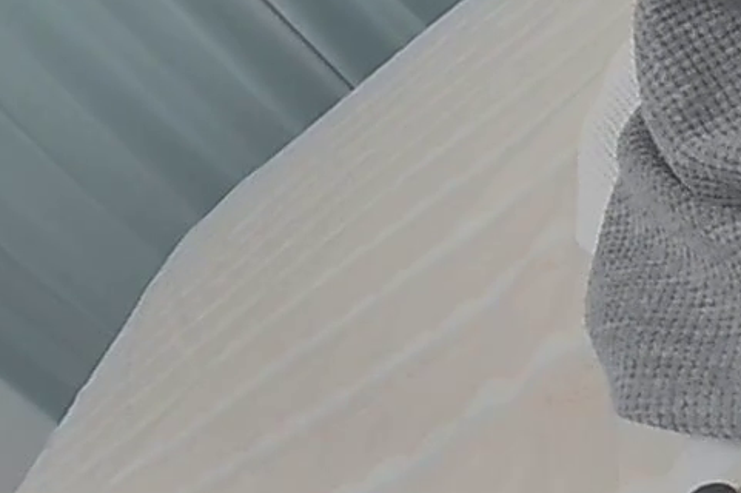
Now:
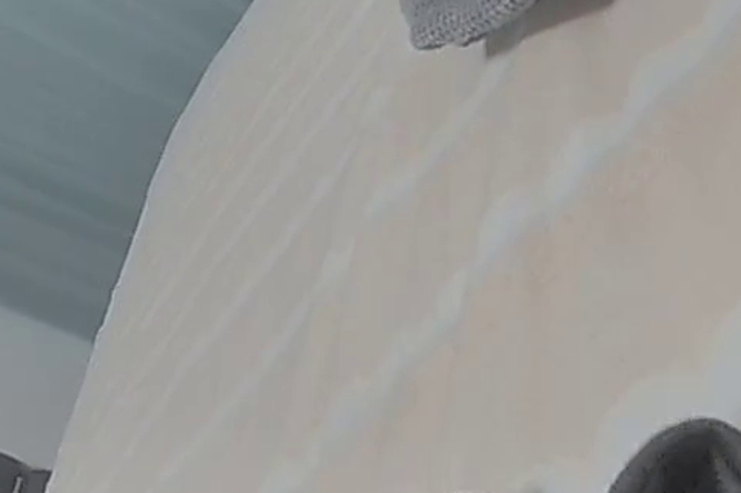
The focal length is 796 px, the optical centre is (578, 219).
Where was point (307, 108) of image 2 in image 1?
[377, 338]
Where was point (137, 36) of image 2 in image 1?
[171, 129]
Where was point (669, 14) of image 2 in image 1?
out of view
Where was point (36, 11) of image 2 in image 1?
[77, 75]
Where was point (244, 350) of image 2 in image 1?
out of view
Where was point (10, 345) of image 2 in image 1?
out of view
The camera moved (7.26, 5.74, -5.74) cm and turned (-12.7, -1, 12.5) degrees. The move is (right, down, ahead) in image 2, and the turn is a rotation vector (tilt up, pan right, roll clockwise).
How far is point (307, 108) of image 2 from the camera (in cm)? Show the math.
In image 1: (377, 338)
Lens distortion: too large to triangulate
Estimated depth ≈ 45.5 cm
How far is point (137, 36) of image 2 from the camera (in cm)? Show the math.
In image 1: (171, 129)
Lens distortion: too large to triangulate
Estimated depth ≈ 161.8 cm
